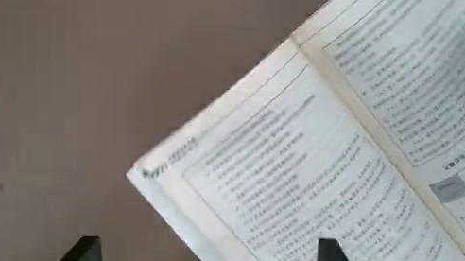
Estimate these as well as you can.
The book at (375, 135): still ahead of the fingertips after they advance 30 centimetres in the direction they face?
No.
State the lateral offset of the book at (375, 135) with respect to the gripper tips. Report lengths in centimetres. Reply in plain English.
The sideways correction needed to align the end effector with the book at (375, 135) is 11.7 centimetres to the right.
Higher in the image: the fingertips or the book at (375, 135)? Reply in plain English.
The book at (375, 135) is higher in the image.
